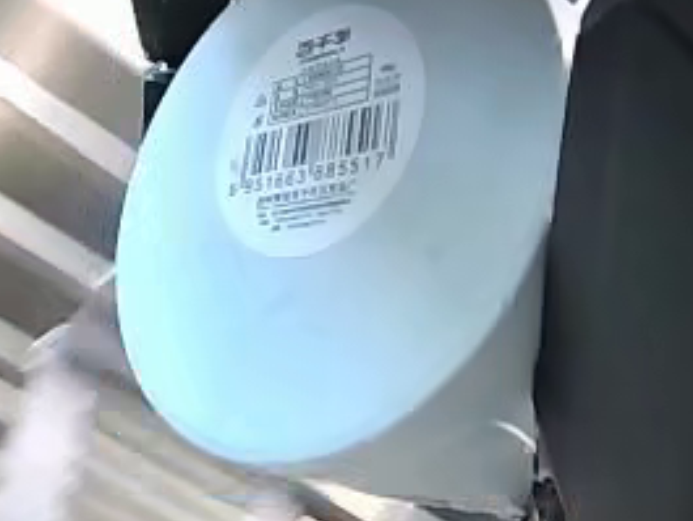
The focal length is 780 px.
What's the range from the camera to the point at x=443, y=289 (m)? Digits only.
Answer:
0.070
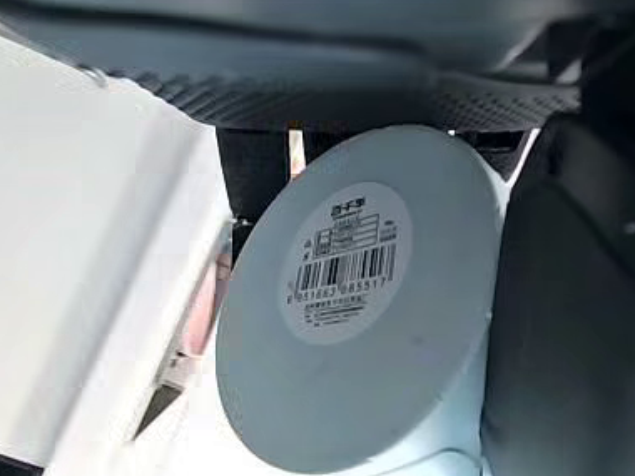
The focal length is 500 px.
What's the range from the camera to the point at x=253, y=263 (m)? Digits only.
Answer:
0.109
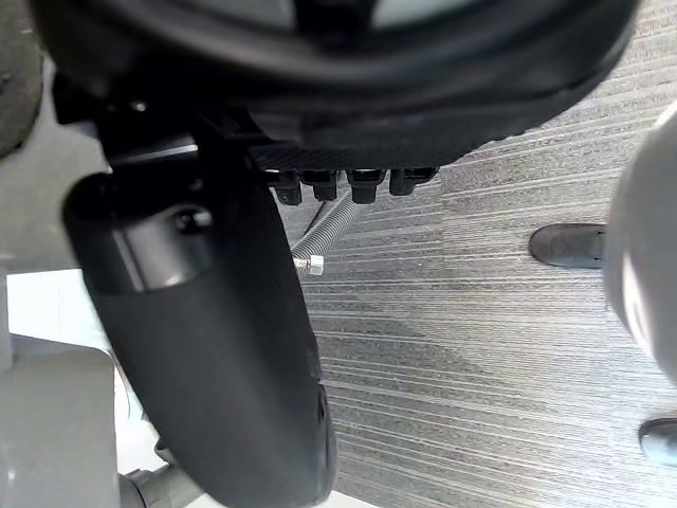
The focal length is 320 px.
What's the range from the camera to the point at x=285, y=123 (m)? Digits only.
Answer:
0.054
